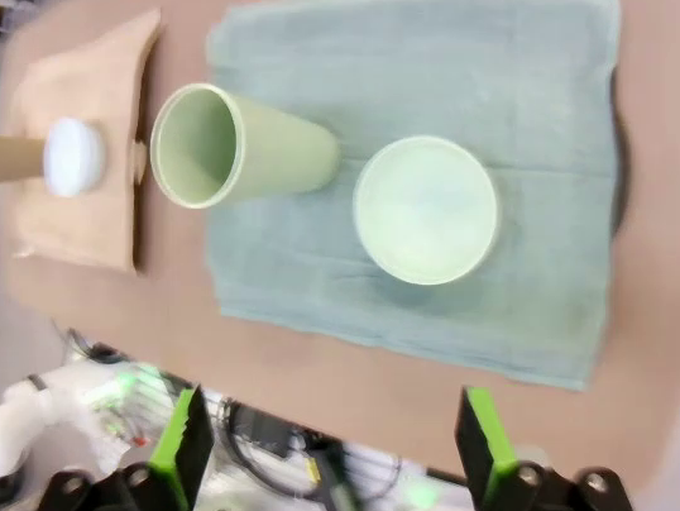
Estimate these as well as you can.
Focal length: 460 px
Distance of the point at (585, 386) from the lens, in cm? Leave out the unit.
35.8
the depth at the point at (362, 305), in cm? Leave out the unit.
42.7
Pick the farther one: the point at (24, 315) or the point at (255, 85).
point at (24, 315)
